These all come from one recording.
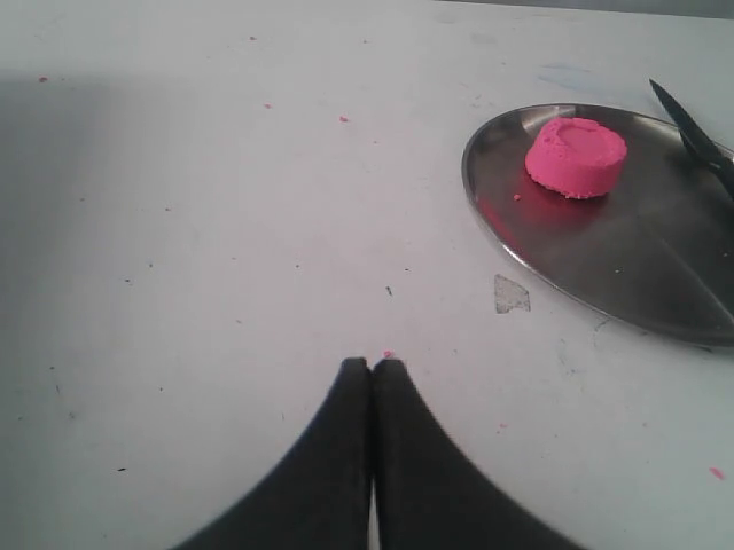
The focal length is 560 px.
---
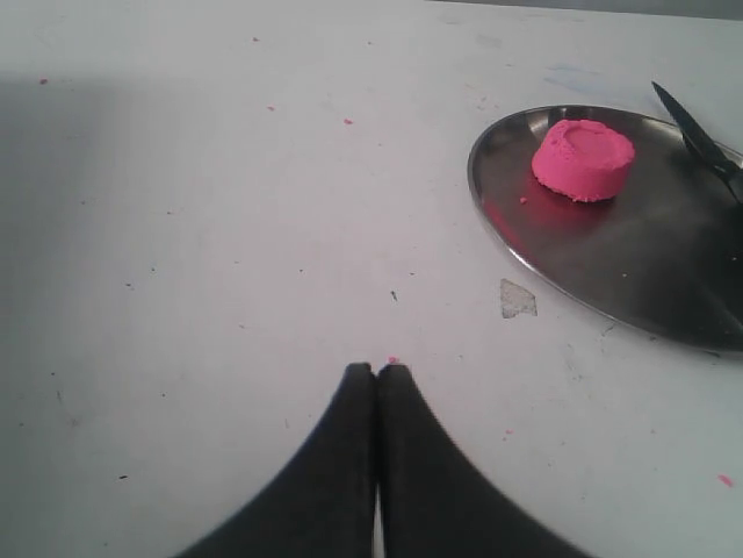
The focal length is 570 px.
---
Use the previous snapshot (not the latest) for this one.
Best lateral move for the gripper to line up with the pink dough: right.
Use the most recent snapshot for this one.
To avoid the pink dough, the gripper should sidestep left.
